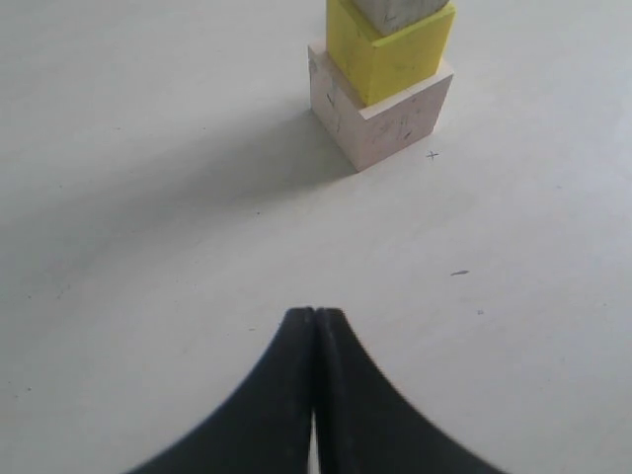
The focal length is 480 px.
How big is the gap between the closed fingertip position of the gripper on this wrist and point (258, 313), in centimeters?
25.4

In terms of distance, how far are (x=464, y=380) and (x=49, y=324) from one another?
0.305m

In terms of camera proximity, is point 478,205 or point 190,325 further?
point 478,205

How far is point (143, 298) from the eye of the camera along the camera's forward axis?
0.373 meters

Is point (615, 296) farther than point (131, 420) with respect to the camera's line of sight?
Yes

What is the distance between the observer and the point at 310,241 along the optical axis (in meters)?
0.389

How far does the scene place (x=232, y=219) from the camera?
1.308 feet

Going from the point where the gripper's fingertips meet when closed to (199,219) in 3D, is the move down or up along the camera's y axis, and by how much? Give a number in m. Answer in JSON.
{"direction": "up", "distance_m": 0.028}

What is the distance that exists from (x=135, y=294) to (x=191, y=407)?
0.312 feet

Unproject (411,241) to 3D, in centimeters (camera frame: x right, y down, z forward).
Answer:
(7.7, 2.1, 38.7)

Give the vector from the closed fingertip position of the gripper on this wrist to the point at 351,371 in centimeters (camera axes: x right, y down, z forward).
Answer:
(0.5, -0.4, -3.4)

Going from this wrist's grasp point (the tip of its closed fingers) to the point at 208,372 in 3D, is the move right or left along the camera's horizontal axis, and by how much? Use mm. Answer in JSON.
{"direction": "left", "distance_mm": 77}

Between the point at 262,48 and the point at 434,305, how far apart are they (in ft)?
0.953

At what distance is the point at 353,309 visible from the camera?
1.198 feet

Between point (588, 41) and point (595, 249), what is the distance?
21.4 cm

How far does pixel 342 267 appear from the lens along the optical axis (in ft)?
1.245

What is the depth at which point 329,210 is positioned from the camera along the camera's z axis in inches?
15.75

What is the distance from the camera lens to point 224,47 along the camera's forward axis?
1.560ft

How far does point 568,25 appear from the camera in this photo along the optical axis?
18.76 inches

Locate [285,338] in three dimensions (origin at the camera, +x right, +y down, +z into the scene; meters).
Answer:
(-0.006, 0.025, 0.098)

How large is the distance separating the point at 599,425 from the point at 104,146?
43.9 cm

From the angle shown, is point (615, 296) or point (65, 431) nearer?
point (65, 431)

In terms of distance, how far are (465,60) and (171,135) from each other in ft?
0.924

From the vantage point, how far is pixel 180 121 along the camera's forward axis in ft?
1.444

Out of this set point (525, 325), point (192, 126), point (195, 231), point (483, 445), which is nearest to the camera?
point (483, 445)

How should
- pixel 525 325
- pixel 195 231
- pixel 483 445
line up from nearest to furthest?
pixel 483 445
pixel 525 325
pixel 195 231

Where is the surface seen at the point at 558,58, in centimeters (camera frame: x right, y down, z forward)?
(22.9, -14.7, 46.0)
